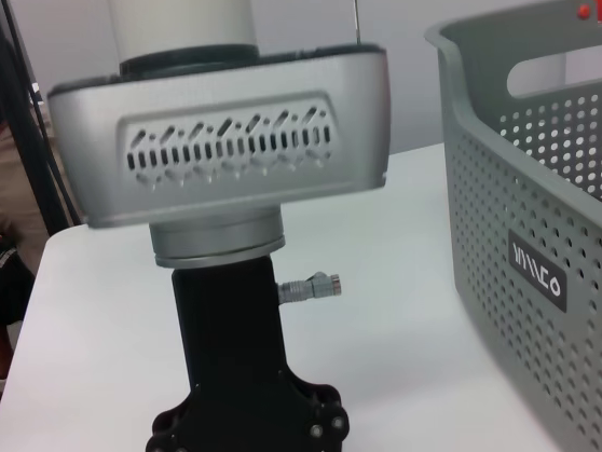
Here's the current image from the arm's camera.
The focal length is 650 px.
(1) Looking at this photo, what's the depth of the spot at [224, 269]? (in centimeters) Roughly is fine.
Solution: 26 cm
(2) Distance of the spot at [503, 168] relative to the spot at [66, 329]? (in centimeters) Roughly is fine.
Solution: 37 cm
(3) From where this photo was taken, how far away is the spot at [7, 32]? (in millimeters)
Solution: 943 mm
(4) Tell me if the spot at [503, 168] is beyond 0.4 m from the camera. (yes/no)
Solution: No
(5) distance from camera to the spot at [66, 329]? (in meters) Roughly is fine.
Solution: 0.53 m
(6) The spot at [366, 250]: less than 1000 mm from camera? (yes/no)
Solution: Yes
